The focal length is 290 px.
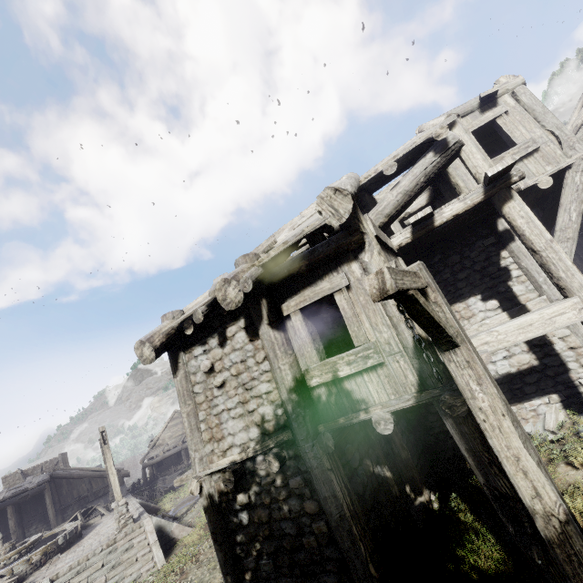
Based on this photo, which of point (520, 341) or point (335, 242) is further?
point (520, 341)

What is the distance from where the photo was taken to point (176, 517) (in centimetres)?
1694

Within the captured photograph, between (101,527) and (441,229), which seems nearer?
(441,229)

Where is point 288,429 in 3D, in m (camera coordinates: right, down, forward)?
(-0.06, 2.38, 5.03)

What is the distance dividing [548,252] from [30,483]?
36808mm

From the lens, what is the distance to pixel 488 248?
779cm

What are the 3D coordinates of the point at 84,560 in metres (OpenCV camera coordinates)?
(-8.54, 11.10, 12.02)

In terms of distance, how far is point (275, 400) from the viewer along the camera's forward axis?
5215 millimetres

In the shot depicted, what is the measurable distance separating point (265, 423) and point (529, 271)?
7309 mm

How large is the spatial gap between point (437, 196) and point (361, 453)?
438 inches

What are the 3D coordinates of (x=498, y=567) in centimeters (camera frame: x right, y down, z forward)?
(305, 408, 430)

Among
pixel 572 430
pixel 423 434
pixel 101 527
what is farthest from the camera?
pixel 101 527

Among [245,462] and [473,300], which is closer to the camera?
[245,462]

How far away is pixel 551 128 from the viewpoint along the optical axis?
23.8 feet

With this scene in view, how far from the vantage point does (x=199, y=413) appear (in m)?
6.13

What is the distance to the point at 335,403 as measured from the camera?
4789 mm

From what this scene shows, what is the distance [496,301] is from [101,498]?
3498 cm

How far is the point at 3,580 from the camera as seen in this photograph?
1223 cm

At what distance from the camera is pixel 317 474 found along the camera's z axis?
4570 mm

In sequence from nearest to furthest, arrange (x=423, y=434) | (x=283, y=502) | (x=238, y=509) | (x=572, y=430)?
(x=283, y=502) < (x=238, y=509) < (x=572, y=430) < (x=423, y=434)

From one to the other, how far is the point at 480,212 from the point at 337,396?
18.2ft

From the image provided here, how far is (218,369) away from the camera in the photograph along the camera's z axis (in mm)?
6004

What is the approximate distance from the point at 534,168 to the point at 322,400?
7998 mm
